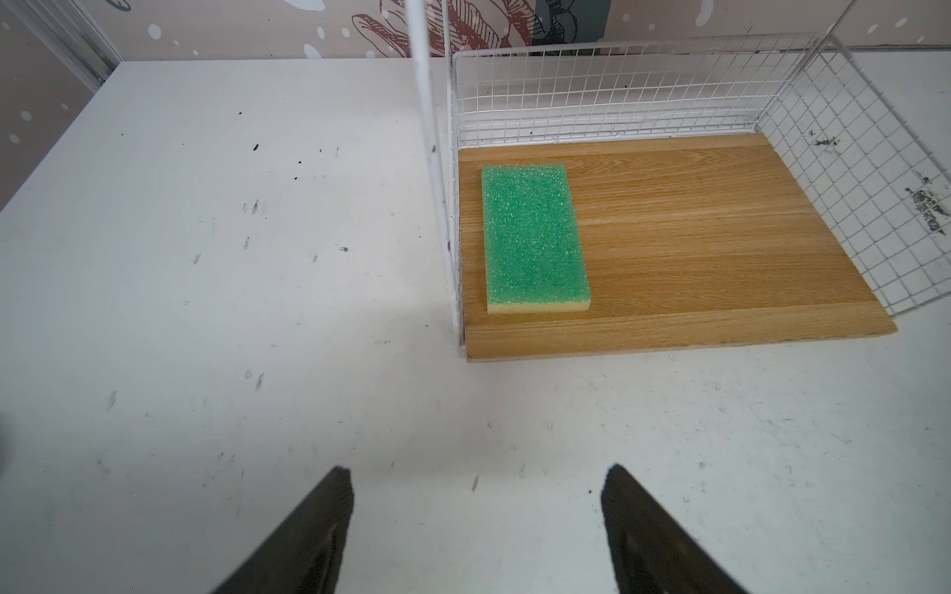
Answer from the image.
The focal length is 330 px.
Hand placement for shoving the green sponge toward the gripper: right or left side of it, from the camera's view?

Right

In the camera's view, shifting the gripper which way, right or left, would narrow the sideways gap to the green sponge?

Right

